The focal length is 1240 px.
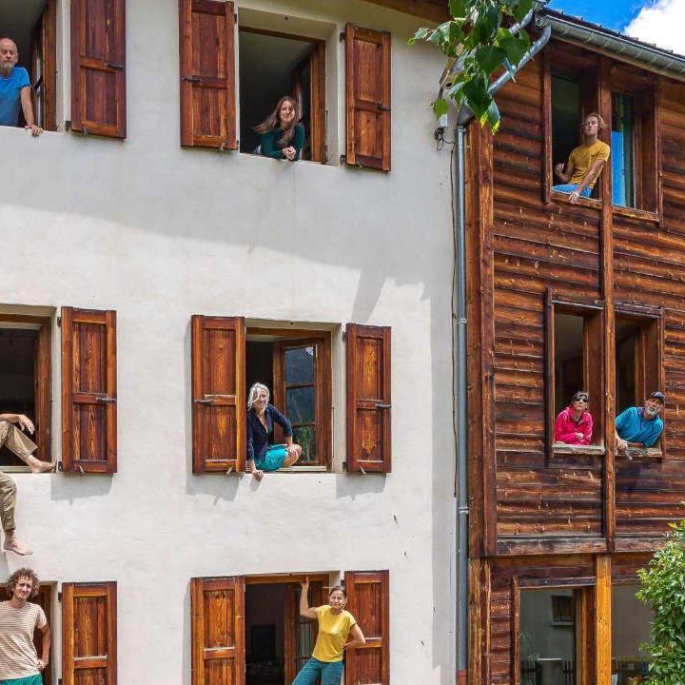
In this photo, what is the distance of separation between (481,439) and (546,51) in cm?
437

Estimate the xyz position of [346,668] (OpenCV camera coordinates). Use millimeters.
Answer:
(40, 3057, 11613)

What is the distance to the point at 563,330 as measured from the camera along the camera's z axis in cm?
1738

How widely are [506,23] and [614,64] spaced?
1.58 meters

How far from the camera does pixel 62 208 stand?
10.8 m

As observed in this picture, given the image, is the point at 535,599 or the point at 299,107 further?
the point at 535,599

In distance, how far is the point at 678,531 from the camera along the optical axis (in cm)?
944

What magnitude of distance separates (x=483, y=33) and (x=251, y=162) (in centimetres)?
659

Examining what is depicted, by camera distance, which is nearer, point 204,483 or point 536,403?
point 204,483

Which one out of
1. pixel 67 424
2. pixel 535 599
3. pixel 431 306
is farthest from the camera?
pixel 535 599

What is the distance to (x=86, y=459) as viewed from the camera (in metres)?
10.6

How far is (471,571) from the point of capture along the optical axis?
12452mm

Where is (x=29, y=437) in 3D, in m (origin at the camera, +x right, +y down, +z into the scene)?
(-2.76, 0.83, 10.92)

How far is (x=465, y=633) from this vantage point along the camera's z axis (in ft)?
40.6

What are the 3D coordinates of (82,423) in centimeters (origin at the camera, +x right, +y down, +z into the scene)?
(-223, 70, 1063)

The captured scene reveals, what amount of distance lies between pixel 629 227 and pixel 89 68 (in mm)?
6566

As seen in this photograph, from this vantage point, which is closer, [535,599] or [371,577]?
[371,577]

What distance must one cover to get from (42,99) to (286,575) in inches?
194

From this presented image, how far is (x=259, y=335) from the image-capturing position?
1230 cm

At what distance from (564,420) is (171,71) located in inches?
222

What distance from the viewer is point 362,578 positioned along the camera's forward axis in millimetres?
11785

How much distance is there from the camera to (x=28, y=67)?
11910 mm

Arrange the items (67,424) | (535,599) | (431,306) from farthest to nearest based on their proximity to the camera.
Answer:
(535,599) → (431,306) → (67,424)
